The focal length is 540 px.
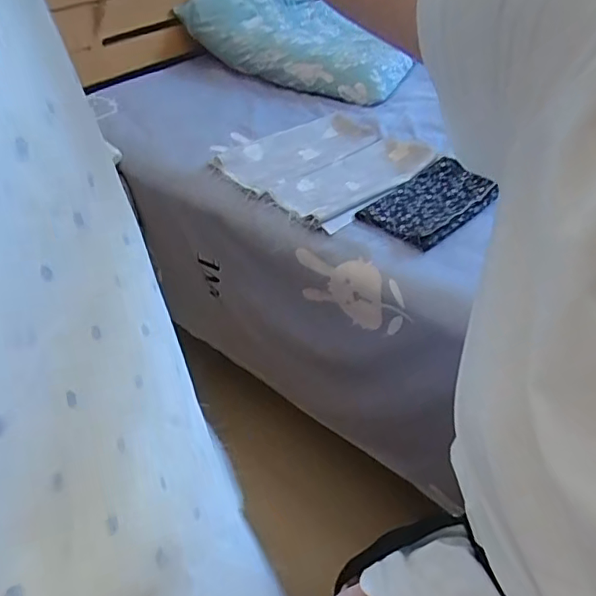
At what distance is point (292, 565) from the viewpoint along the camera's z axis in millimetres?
775

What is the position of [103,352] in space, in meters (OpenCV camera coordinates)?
(-0.108, 0.030, 0.299)

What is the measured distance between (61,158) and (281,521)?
661 millimetres

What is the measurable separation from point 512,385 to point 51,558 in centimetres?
21.2

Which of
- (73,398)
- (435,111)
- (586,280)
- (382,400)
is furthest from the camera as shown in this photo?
(435,111)

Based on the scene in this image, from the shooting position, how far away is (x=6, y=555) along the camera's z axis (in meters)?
0.198

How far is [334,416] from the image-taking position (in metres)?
0.796

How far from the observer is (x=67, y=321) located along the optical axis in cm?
27.1

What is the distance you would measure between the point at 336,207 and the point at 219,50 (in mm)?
513

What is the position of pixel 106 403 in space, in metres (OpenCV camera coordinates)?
(-0.104, 0.057, 0.291)

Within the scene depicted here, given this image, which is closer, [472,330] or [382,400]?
[472,330]

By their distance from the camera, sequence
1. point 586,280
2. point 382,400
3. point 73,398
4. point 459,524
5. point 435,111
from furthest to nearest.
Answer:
point 435,111 → point 382,400 → point 459,524 → point 73,398 → point 586,280

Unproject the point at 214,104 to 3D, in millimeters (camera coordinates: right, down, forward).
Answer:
(-142, -330, 919)

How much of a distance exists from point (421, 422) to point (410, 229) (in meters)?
0.236

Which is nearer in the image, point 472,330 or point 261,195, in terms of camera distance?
point 472,330

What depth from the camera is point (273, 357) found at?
0.811 meters

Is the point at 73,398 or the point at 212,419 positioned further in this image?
the point at 212,419

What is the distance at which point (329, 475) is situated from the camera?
0.834 m

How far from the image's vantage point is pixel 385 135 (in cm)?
84.2

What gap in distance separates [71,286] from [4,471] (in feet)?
0.352

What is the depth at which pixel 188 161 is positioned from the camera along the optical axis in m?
0.815

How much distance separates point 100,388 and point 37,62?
0.587 ft

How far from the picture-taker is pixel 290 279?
69.8 centimetres
